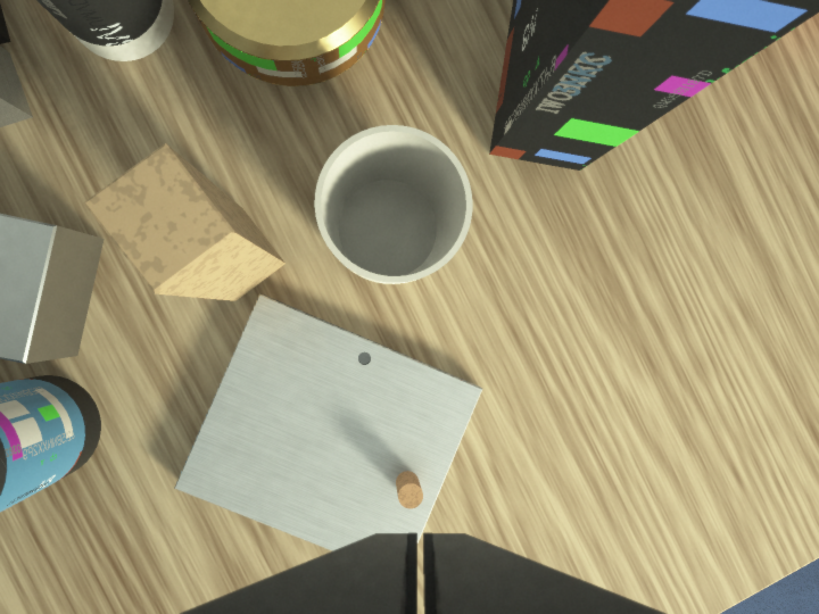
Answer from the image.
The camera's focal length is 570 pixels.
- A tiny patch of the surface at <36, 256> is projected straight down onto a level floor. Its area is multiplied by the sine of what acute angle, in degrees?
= 90
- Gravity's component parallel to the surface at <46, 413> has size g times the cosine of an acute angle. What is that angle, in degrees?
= 0
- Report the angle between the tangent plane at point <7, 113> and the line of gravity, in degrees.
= 0
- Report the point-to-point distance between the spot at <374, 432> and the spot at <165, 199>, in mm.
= 139
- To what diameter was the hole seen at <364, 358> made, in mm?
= 6
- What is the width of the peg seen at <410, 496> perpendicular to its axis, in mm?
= 10
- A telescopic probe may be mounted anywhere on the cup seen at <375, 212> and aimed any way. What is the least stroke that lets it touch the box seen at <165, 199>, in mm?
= 21
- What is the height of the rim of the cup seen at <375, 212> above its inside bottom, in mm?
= 60
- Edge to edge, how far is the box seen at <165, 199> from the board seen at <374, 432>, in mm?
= 5
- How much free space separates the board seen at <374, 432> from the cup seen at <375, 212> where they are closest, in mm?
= 25
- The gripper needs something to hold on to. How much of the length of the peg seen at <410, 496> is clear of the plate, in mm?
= 19
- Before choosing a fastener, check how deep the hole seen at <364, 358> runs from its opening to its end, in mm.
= 6
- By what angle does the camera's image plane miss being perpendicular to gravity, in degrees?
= 4
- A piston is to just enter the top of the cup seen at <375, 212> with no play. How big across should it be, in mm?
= 51
